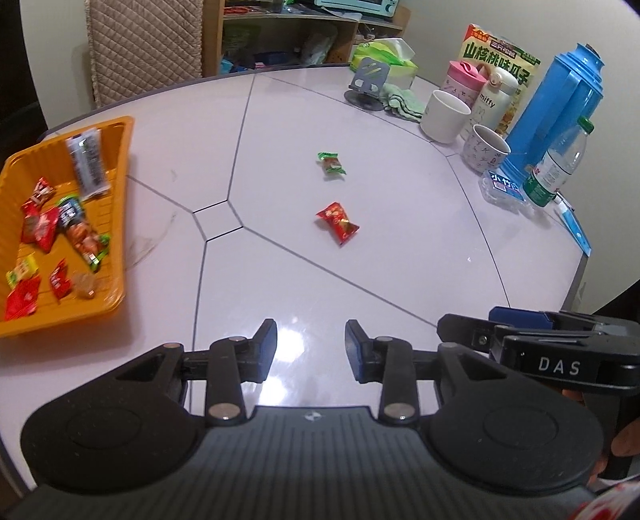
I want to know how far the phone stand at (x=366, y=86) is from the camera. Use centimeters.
50.8 centimeters
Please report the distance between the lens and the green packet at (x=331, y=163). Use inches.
15.5 inches
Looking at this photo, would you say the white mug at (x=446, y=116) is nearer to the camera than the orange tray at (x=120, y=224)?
no
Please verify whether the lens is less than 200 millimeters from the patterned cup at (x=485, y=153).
no
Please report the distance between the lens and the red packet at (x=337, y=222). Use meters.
0.332 meters
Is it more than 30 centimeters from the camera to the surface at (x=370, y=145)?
yes
